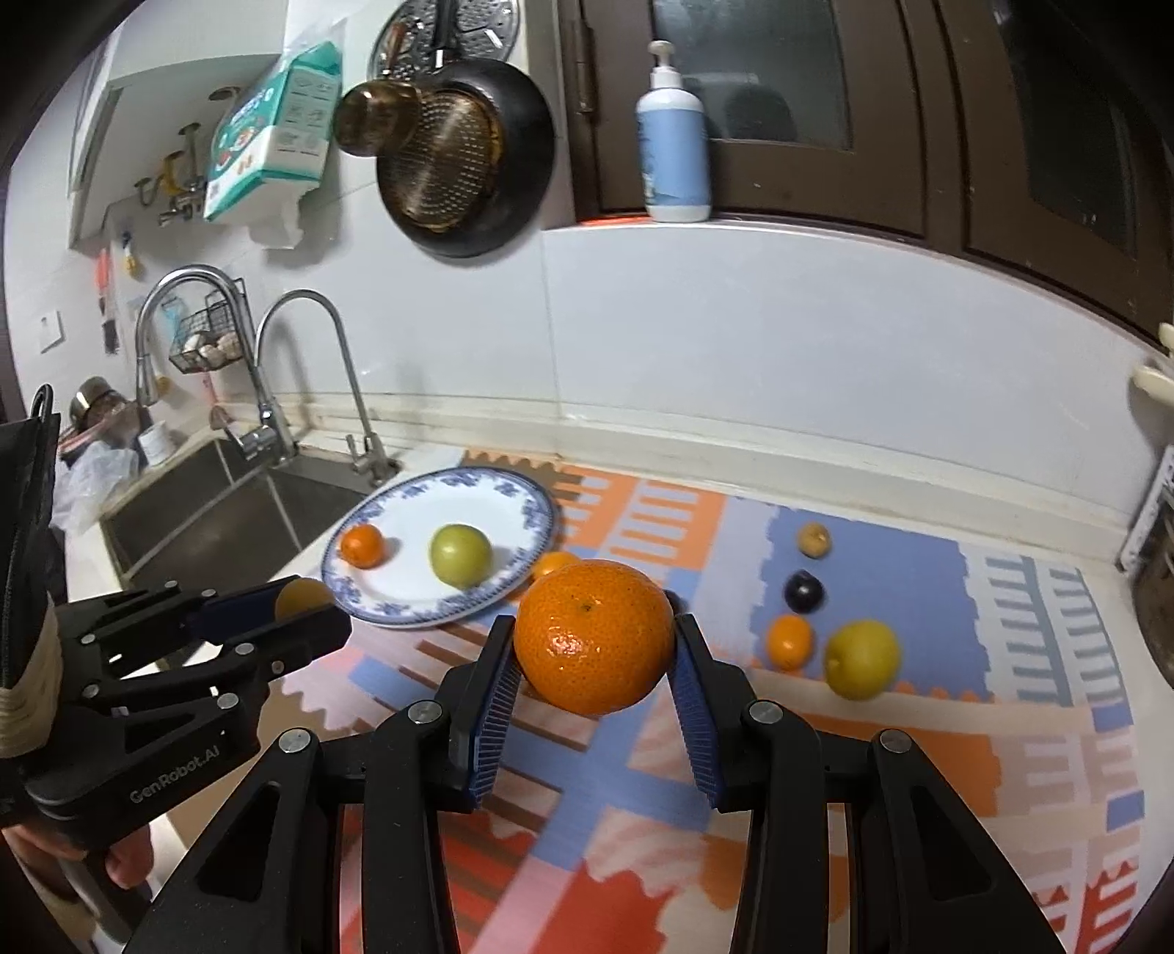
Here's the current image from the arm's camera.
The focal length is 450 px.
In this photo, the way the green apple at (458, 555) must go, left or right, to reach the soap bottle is right.
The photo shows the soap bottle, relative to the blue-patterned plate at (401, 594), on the right.
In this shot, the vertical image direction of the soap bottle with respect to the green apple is up.
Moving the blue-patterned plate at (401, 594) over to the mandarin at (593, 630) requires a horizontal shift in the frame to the right.
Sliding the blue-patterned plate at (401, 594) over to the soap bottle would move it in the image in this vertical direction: up.
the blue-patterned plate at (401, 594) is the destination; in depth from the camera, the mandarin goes farther
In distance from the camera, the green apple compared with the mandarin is farther.
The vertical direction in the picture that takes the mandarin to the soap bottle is up.
